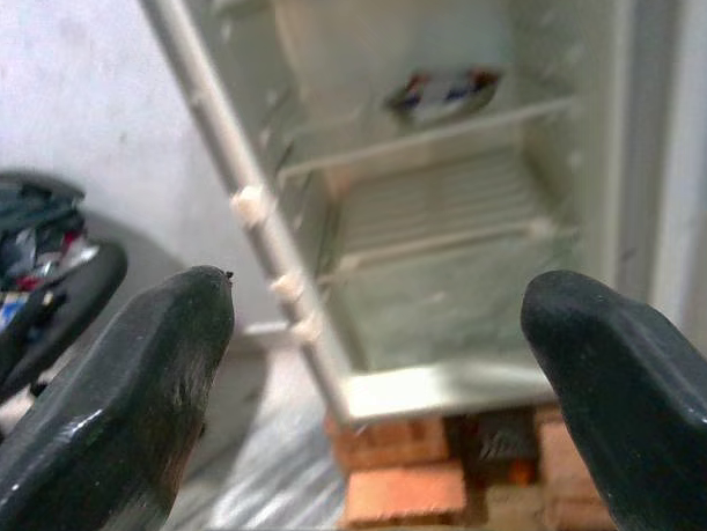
Prompt: So how far is the surface at (529, 470) from the surface at (241, 23), in m?
Response: 0.88

Prompt: So how far is the surface at (288, 116) from the surface at (179, 425), in m?
Response: 0.70

Prompt: So how far is the surface at (39, 54) from the surface at (551, 458), in m?
Response: 1.19

Prompt: Give me the range from the camera to the surface at (529, 470). Use m.
Response: 0.87

Prompt: Is the surface at (288, 116) located more distant from the camera compared to the surface at (179, 425)? (Y/N)
Response: Y

Prompt: Please verify whether the lens is less than 0.7 meters from the surface at (39, 54). (Y/N)
Response: N

Prompt: Give me the depth of the surface at (241, 23). Use m.
Response: 0.60

